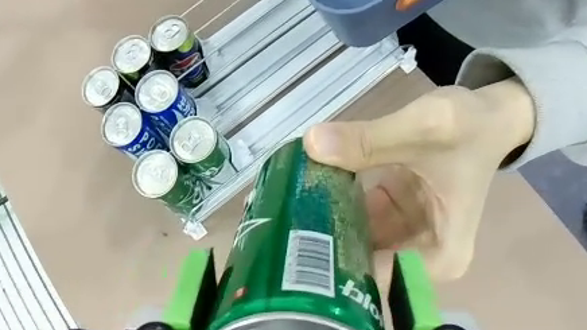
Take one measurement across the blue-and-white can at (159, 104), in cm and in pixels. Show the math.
Real span ~ 4.9 cm
Endpoints: (147, 115), (181, 87)
Span in pixels = sqrt((181 - 147)**2 + (115 - 87)**2) = 44 px
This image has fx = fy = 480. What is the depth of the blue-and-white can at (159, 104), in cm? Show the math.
Depth = focal length * real span / span in pixels = 480 * 4.9 / 44 = 53.5 cm
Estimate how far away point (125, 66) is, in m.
0.559
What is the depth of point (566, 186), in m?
1.456
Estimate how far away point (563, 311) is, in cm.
53.3
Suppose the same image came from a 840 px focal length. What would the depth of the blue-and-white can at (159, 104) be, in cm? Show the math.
Depth = focal length * real span / span in pixels = 840 * 4.9 / 44 = 93.5 cm
